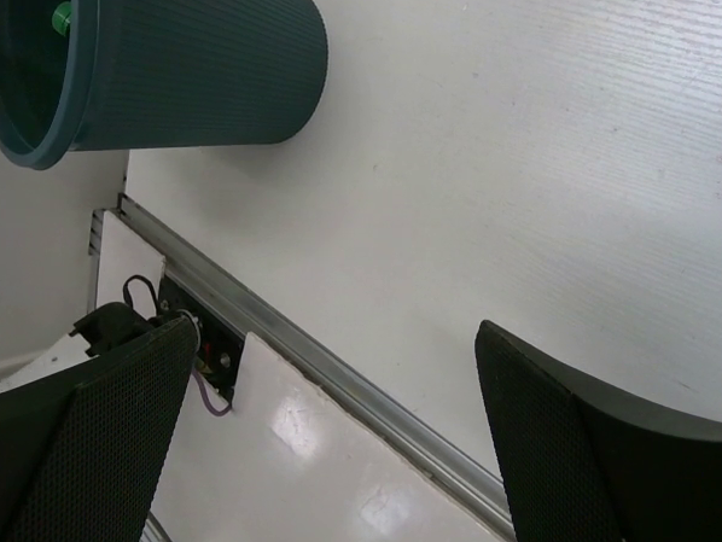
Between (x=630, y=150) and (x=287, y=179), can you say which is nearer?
(x=630, y=150)

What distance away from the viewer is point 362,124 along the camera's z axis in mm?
453

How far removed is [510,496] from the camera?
11.8 cm

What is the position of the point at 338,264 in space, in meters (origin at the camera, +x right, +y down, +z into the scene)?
(-0.023, -0.006, 0.496)

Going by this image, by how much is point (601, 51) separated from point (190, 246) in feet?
1.77

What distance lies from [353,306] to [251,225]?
17.4cm

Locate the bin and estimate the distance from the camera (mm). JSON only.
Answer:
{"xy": [198, 63], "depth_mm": 347}

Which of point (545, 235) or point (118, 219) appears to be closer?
point (545, 235)

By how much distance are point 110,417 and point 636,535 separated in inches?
3.83

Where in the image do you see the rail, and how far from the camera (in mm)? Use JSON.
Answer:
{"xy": [366, 400], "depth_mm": 497}

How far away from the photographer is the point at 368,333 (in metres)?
0.48

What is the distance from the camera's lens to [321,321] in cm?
52.2

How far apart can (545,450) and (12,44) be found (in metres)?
0.52

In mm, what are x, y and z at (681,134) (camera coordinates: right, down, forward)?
(206, -88, 303)

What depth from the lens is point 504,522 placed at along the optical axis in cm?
41.7

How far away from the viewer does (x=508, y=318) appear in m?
0.39

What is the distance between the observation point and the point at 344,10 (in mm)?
448

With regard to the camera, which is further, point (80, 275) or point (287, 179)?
point (80, 275)

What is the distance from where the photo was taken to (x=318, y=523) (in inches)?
22.13
